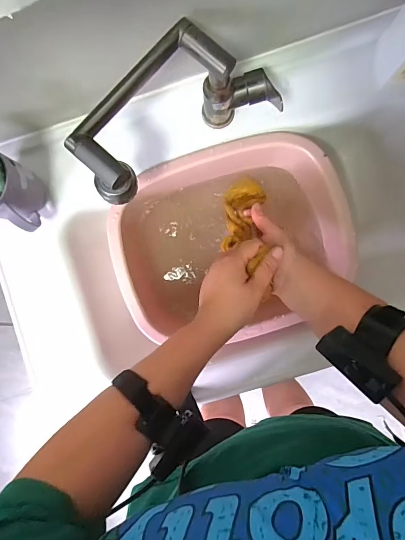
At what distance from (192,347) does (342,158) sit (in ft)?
1.538

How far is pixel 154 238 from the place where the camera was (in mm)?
631

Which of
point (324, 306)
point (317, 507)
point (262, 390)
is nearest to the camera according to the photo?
point (317, 507)

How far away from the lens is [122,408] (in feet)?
1.133

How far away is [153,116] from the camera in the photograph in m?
0.550

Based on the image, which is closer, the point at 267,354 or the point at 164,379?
the point at 164,379

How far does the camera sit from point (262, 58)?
0.501m

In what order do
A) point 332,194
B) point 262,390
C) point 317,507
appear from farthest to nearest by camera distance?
1. point 262,390
2. point 332,194
3. point 317,507

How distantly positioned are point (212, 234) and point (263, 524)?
18.27 inches

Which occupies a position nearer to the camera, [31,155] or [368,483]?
[368,483]

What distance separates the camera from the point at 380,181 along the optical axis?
600mm

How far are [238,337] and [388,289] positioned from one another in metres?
0.311

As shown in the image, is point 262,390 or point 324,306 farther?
point 262,390

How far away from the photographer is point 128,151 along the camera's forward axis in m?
0.543

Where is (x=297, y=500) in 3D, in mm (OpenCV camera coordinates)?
(55, 133, 204)

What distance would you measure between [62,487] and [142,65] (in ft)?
1.347

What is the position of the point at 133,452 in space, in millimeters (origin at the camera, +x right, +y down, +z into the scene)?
(-65, 172, 333)

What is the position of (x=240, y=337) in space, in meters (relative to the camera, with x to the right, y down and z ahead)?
(0.056, 0.100, 0.526)

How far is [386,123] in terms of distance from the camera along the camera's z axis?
1.823 ft

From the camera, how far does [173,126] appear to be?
55.7 centimetres

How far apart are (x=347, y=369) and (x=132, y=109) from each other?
46.9cm

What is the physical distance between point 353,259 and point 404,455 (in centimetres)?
34.3

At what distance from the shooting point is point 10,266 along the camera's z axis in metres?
0.560
